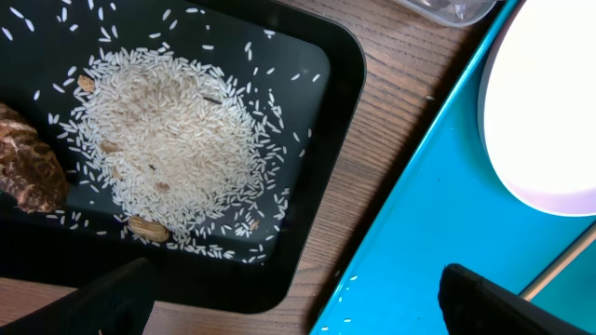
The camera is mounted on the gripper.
L/R offset to the thin wooden chopstick located at column 565, row 257 (mm; count right as positive): +234
claw tip to the shallow black rectangular plastic tray located at column 57, row 255 distance (mm): 193
